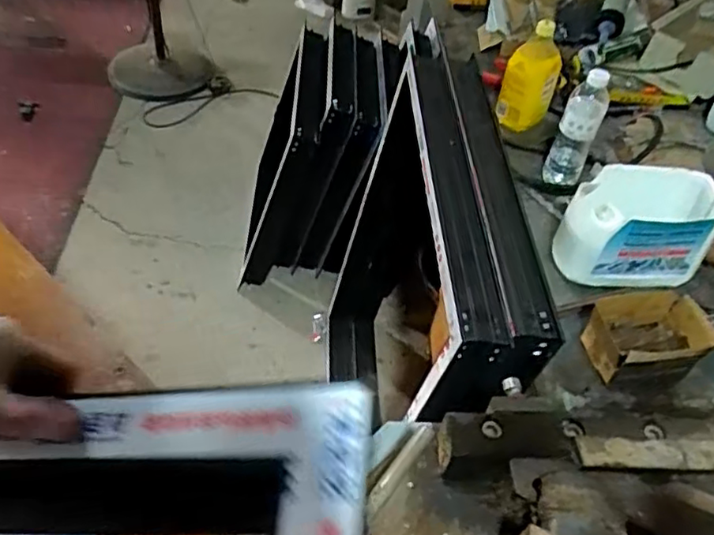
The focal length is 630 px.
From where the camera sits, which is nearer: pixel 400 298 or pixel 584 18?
pixel 584 18

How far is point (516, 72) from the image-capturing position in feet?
4.12

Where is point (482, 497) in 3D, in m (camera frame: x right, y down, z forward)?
(0.116, 0.214, 0.595)

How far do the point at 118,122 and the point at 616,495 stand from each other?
2.57 meters

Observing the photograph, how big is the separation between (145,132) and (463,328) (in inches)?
87.77

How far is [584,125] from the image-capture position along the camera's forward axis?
3.548ft

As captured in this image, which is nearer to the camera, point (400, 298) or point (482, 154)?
point (482, 154)

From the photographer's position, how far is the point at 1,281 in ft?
2.37

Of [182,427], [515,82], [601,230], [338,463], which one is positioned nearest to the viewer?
[338,463]

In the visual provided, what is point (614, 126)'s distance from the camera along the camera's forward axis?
1.33 metres

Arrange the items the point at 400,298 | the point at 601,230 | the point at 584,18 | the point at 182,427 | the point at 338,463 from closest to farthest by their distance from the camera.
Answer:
the point at 338,463
the point at 182,427
the point at 601,230
the point at 584,18
the point at 400,298

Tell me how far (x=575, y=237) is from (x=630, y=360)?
218mm

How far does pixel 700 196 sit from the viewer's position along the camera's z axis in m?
0.97

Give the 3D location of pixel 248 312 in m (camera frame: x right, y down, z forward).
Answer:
(-0.358, 0.150, 2.065)

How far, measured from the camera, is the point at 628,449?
0.58 metres

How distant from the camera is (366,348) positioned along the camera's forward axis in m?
2.10

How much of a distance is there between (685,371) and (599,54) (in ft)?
2.78

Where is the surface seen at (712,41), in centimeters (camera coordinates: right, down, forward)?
(86.6, -55.3, 158.7)

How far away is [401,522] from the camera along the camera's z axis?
1.886ft

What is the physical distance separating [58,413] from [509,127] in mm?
1113

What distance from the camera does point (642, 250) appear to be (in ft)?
3.09

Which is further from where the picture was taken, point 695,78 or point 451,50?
point 451,50

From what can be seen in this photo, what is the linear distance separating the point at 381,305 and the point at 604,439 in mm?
1481
